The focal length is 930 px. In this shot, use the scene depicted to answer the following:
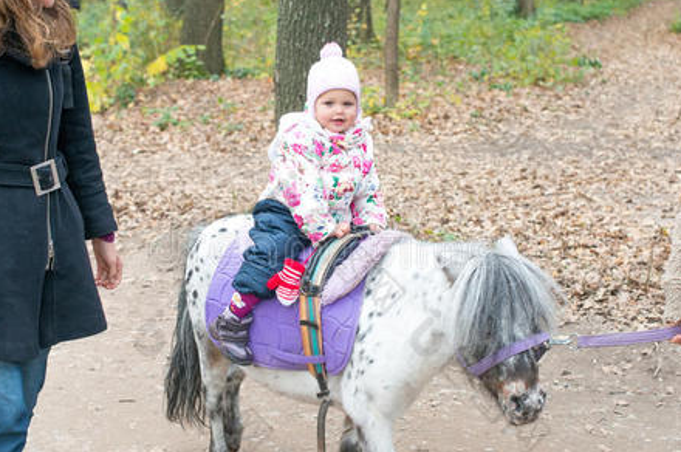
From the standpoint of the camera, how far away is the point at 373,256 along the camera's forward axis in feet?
13.1

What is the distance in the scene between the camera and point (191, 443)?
5.26 meters

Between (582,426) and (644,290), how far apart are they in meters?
2.01

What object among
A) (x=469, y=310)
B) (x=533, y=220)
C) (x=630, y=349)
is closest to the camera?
(x=469, y=310)

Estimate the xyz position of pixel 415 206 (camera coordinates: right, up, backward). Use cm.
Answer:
(76, 20, -938)

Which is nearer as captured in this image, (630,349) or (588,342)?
(588,342)

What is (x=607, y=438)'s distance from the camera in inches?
213

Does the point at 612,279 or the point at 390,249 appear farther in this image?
the point at 612,279

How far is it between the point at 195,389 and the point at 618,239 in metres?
4.78

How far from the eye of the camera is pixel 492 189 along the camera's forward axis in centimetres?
1012

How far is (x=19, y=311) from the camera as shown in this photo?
11.6 ft

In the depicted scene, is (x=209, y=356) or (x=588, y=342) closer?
(x=588, y=342)

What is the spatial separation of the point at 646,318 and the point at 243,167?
5952 mm

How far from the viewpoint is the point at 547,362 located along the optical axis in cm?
652

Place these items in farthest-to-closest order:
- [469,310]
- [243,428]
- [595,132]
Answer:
[595,132] > [243,428] > [469,310]

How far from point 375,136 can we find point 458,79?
13.4ft

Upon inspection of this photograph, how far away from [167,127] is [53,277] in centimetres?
1021

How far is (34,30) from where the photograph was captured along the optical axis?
3.41 metres

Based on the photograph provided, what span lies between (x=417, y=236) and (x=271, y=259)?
4470mm

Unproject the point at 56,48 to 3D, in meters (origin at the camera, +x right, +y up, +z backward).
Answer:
(-1.08, 0.67, -3.52)

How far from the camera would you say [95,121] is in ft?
46.9

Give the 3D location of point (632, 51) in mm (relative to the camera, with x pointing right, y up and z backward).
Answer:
(6741, 4023, -21544)

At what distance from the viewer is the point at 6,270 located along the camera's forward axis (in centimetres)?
352
